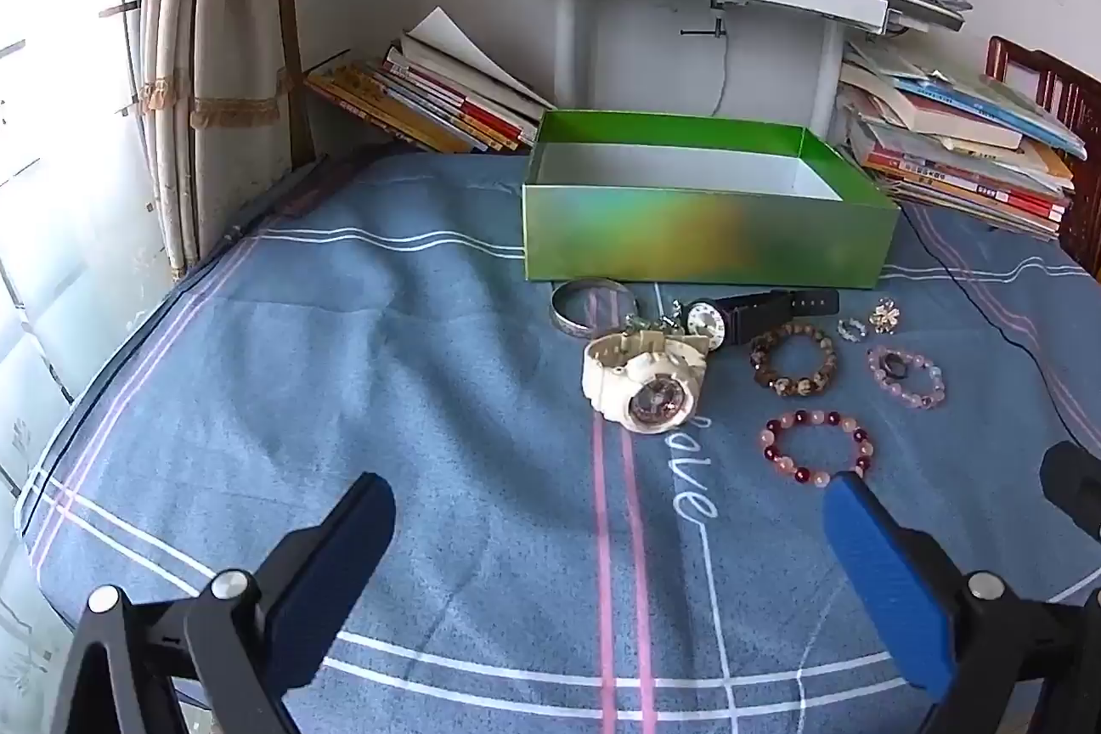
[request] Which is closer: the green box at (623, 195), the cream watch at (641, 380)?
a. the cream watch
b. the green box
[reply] a.
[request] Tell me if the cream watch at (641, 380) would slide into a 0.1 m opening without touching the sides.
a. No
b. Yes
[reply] b.
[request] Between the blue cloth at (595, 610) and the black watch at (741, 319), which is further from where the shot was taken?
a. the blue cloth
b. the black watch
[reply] b.
